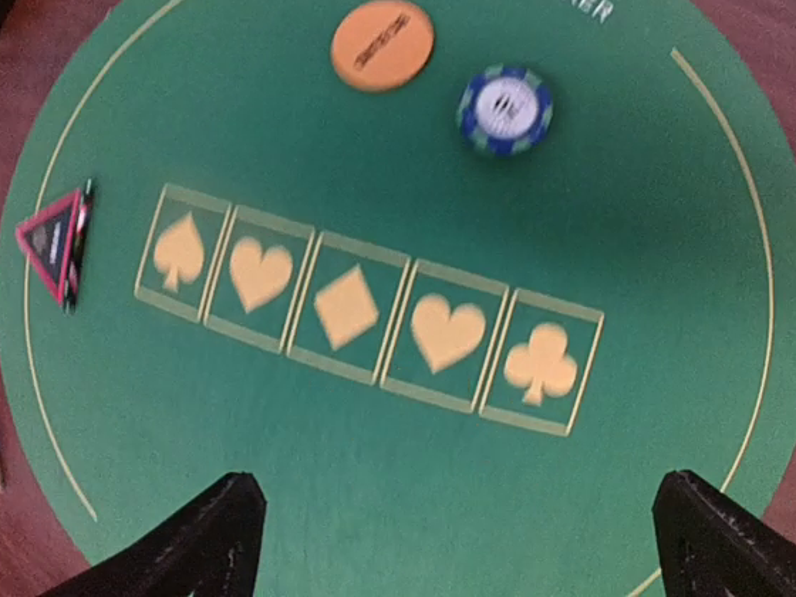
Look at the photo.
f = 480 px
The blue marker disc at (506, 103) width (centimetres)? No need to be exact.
4

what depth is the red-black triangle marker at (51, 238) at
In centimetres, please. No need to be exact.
20

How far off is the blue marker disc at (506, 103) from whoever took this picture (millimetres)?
205

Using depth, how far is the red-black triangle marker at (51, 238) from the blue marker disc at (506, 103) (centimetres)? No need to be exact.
25

